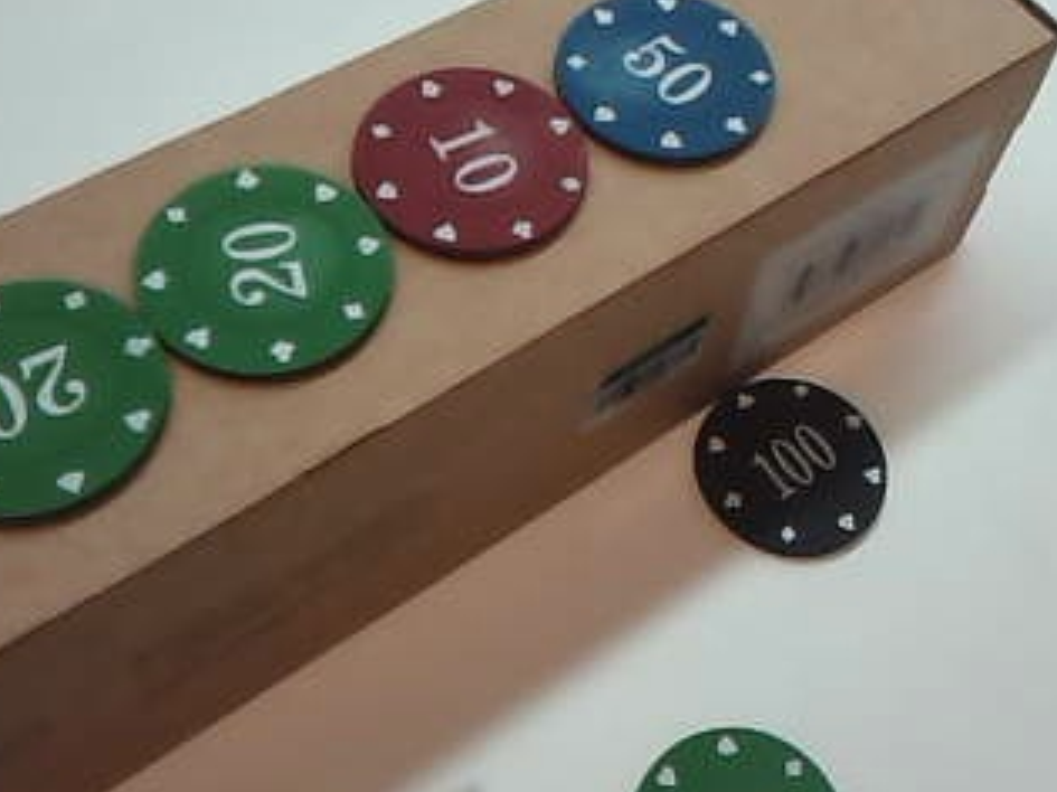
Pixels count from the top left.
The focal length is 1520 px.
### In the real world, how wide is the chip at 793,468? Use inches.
Around 1.5 in.

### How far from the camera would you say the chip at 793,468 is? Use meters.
Around 0.303 m.

